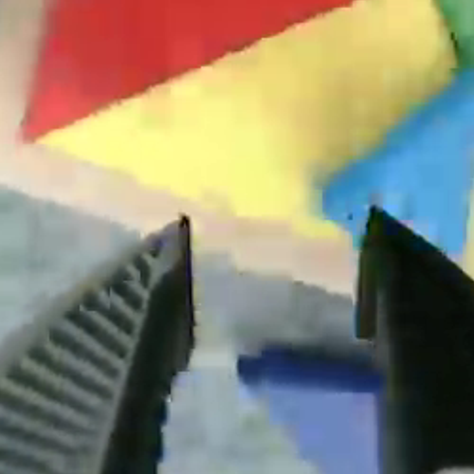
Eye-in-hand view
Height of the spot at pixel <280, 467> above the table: 0.0 cm
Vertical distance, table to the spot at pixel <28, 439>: 7.3 cm
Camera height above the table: 13.8 cm
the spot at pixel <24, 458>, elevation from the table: 7.5 cm
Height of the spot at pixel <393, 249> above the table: 3.7 cm
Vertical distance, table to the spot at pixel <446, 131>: 1.5 cm
